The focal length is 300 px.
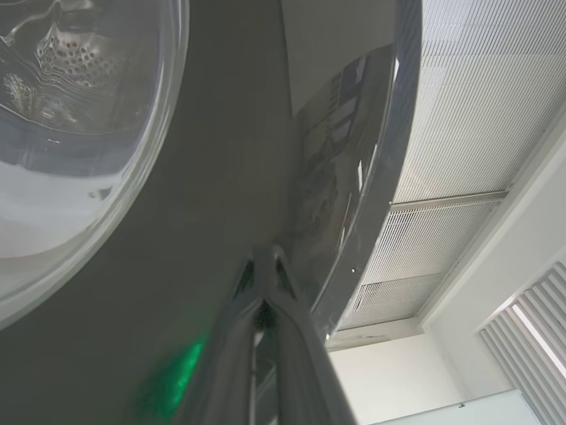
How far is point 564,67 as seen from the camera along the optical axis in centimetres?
150.8

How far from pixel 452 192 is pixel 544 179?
50.0 cm

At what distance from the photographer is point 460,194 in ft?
6.277

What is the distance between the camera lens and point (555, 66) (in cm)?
149.6

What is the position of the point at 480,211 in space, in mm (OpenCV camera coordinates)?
(1291, -2, 2016)

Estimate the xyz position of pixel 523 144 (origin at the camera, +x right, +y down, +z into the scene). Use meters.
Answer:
(1.376, -0.386, 1.766)

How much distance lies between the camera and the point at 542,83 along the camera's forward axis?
154.2 cm

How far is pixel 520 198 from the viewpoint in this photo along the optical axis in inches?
74.16

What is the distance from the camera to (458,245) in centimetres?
219.2

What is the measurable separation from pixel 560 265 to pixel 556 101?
2.974 ft

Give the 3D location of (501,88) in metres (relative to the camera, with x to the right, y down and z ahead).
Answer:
(1.072, -0.607, 1.522)

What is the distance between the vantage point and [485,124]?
5.358 ft

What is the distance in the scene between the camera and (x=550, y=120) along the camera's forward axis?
5.534 feet

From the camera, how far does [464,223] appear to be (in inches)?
81.24
